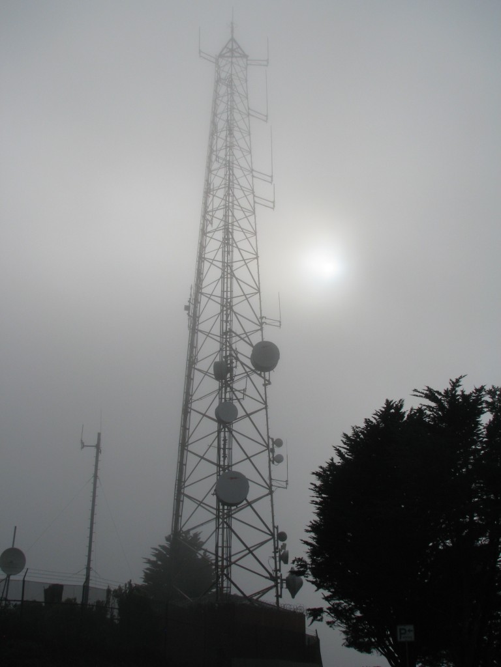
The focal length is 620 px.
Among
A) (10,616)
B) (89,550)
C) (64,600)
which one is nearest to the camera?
(10,616)

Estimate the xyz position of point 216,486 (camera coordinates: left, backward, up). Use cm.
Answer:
(122, -2206, -548)

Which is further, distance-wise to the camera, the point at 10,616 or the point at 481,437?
the point at 481,437

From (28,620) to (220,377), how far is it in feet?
38.0

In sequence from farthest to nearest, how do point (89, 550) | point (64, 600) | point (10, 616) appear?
point (89, 550) → point (64, 600) → point (10, 616)

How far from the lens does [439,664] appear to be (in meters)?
24.5

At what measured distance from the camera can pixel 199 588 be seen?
3984 centimetres

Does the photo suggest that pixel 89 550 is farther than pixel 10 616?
Yes

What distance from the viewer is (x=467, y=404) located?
826 inches

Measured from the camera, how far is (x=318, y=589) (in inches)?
866

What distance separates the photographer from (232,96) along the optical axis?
3294cm

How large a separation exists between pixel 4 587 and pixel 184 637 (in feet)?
19.1

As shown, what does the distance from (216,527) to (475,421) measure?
389 inches

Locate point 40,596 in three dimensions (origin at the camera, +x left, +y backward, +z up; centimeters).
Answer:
(678, -2002, -851)

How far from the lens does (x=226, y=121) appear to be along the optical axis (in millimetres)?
32062

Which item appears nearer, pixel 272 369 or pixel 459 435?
pixel 459 435

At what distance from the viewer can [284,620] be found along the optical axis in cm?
2314

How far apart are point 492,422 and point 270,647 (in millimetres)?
10829

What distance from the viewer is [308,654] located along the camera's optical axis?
24.7 m

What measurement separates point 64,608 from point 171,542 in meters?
6.24

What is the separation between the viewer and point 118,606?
18672 mm

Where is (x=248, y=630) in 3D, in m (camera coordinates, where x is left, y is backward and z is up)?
(0.08, -20.52, -9.85)

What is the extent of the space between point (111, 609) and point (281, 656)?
24.2 ft
